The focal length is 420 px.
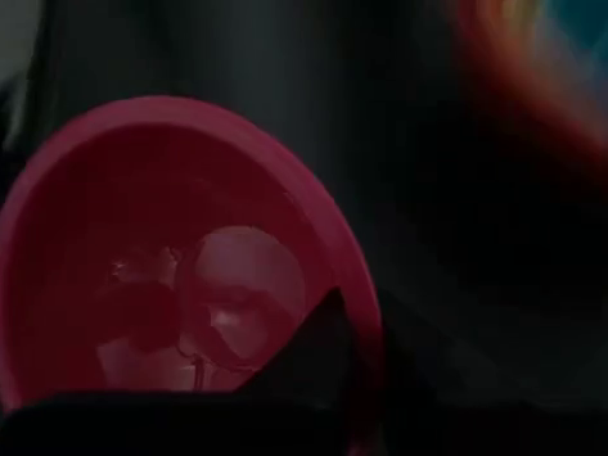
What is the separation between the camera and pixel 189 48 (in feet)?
0.980

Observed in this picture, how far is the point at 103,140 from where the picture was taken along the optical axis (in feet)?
0.348

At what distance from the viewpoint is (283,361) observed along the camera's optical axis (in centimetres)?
6.5

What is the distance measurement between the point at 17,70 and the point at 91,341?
275 mm

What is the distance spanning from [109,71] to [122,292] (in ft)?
0.748

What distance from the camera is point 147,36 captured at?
0.308 meters

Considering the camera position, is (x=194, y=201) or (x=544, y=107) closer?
(x=194, y=201)

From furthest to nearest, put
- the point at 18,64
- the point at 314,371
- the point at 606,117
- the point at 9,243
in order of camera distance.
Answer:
the point at 18,64 → the point at 606,117 → the point at 9,243 → the point at 314,371

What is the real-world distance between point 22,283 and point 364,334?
0.315 ft

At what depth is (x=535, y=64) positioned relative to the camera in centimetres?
17.4

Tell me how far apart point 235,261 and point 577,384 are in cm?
17.0

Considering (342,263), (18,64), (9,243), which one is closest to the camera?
(342,263)

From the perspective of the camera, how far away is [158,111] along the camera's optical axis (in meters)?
0.098

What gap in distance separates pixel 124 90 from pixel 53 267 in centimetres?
20.6

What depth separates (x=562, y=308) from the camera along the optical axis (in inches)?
7.86

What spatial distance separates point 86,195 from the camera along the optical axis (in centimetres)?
12.0

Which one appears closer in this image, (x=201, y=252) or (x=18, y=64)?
(x=201, y=252)

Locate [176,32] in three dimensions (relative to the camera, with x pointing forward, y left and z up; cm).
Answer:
(30.6, 9.3, 14.3)

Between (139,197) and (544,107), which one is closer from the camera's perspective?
(139,197)

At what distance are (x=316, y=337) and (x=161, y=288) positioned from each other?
0.076m

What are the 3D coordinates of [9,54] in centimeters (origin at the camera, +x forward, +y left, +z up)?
(31.2, 21.8, 12.9)

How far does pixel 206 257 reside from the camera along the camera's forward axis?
0.132 m

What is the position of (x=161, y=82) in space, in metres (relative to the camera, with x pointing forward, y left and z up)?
(0.289, 0.098, 0.100)
